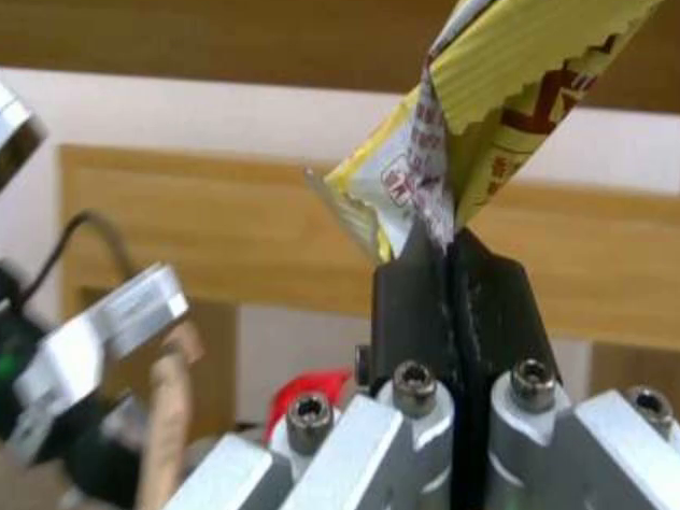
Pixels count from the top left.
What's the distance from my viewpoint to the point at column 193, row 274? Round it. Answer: 17 in
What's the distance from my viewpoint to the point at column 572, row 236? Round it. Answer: 14 in
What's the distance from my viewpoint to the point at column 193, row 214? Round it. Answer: 16 in
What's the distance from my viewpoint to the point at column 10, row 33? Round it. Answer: 32 in
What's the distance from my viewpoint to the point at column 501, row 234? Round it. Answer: 15 in
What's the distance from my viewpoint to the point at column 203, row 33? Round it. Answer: 30 in
